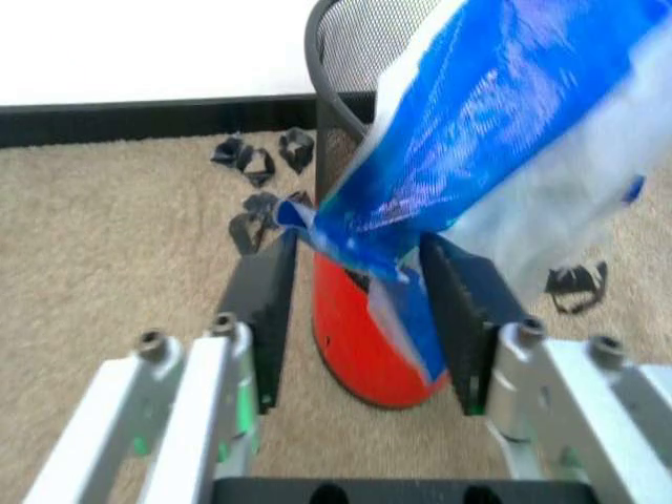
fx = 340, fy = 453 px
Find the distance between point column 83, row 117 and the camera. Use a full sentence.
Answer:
The camera sees point column 83, row 117 at a depth of 19.4 inches.
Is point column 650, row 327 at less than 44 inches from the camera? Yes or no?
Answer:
Yes
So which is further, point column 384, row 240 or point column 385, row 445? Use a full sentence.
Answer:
Given point column 384, row 240 and point column 385, row 445, the farther one from the lens is point column 385, row 445.
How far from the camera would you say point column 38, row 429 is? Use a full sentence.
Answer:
In this image, the depth of point column 38, row 429 is roughly 13.0 inches.
